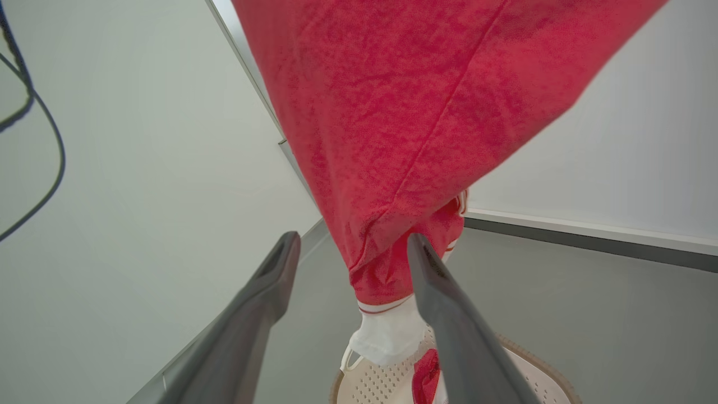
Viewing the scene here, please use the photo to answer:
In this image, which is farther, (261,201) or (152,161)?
(261,201)

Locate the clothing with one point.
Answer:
(404, 112)

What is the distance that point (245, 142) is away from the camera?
739 millimetres

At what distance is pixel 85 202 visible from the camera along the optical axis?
552 mm

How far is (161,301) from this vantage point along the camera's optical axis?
668mm

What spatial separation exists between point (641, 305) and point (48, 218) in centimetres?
113.2

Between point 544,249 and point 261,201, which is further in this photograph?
point 261,201

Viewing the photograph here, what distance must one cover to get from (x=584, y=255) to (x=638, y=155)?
0.788 feet

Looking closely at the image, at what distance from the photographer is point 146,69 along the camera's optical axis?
58.0cm

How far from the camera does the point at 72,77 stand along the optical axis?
0.51m

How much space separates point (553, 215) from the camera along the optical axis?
0.59m

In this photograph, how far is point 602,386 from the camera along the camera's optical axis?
1.288 feet

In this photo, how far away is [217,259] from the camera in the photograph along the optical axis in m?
0.74

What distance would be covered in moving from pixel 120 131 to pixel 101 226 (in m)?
0.21

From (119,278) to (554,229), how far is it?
39.03 inches

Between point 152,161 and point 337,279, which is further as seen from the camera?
point 337,279

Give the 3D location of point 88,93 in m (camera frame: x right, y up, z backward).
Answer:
(-0.531, 0.262, -0.525)

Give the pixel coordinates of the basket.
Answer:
(373, 384)

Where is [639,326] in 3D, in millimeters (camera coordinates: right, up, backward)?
(487, -174, -427)
